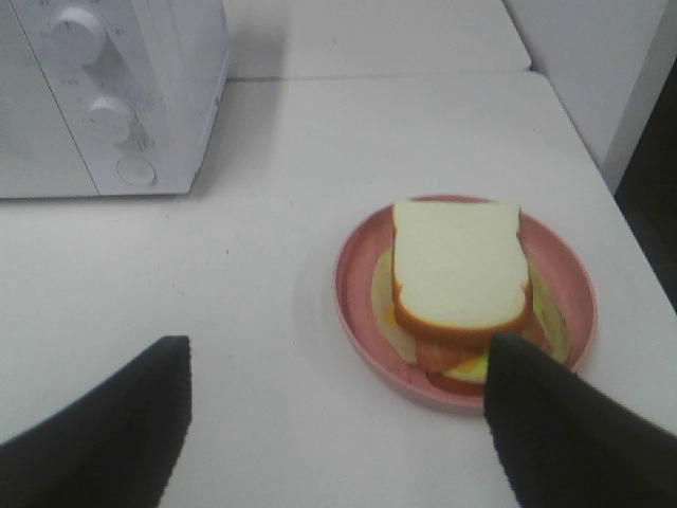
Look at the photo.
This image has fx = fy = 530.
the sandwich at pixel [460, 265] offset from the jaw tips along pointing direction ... 10.6 in
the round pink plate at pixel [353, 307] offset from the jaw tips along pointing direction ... 11.1 in
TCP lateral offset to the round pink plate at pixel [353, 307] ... right by 0.7 in
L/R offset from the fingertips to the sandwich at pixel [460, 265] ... right by 3.9 in
